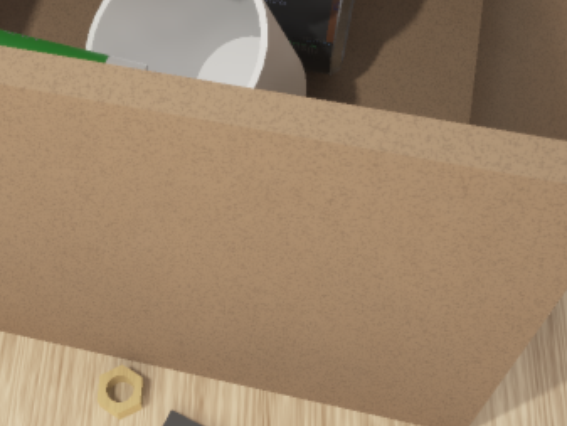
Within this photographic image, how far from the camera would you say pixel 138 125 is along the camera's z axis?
0.270 m

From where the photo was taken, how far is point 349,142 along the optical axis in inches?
10.22

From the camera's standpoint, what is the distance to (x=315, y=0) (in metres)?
0.472

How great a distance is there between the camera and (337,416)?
1.484 feet

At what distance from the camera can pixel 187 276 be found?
0.358 meters
